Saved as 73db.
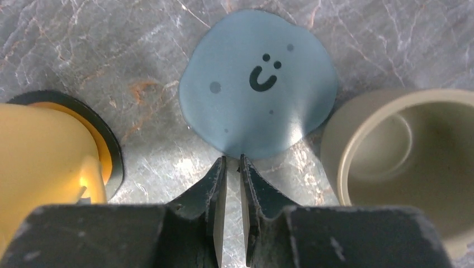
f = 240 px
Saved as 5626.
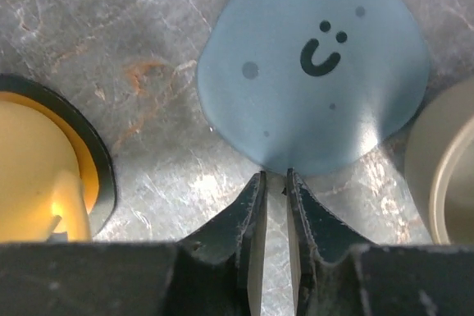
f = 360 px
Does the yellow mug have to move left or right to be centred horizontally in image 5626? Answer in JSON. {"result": "right"}
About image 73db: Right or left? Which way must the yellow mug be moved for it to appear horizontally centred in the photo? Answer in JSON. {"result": "right"}
